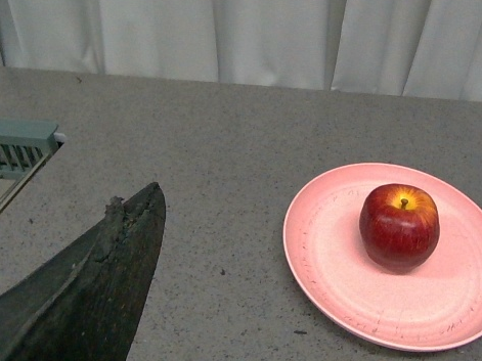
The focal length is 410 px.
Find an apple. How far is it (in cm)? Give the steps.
Position in the image: (399, 225)
Opposite edges: (399, 184), (399, 269)
Apparent span = 269 - 184 = 85 px
Real span ≈ 8.1 cm
Distance = focal length × real span / apparent span = 410 × 8.1 / 85 = 39.1 cm
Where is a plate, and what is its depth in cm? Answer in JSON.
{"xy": [325, 249], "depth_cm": 42.5}
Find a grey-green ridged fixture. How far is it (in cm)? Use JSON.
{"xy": [2, 151], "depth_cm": 59.3}
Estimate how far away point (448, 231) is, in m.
0.449
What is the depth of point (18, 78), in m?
0.719
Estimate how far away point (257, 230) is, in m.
0.451
